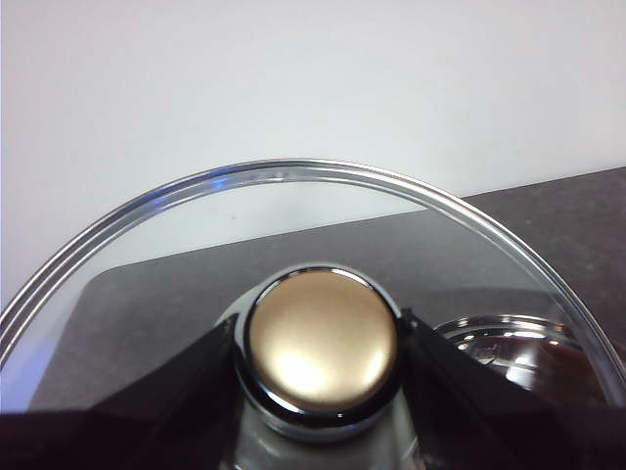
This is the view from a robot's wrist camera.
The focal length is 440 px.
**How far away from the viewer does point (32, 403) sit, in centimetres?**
About 60.0 centimetres from the camera.

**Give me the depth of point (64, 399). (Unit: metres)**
Maybe 0.601 metres.

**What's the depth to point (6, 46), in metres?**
Estimated at 0.639 metres.

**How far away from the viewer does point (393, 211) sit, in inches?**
Estimated at 35.7 inches.

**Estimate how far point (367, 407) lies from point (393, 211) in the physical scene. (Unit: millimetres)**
They're about 825 millimetres apart.

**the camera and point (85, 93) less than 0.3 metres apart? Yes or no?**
No.

